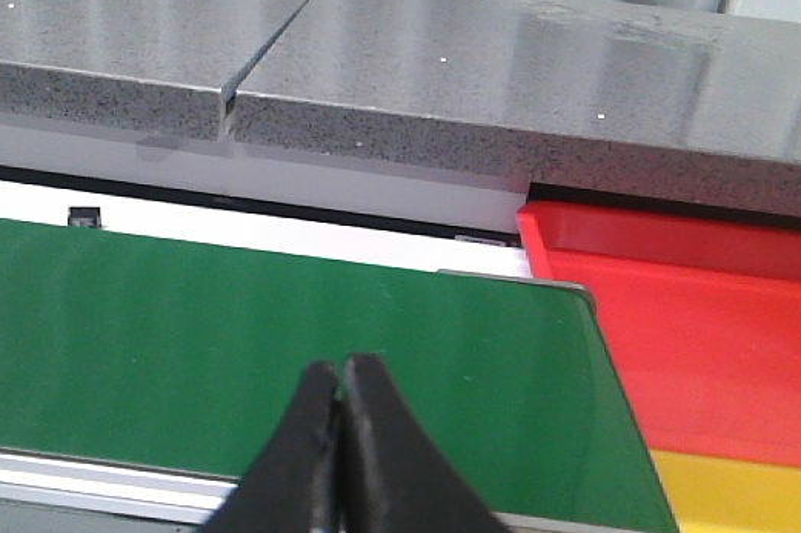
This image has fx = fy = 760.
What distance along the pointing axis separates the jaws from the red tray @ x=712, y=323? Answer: 13.2 inches
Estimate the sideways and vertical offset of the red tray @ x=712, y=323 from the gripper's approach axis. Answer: 9.2 inches right / 6.6 inches down
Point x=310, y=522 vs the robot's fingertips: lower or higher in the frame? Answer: lower
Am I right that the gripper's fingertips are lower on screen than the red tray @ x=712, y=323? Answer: yes
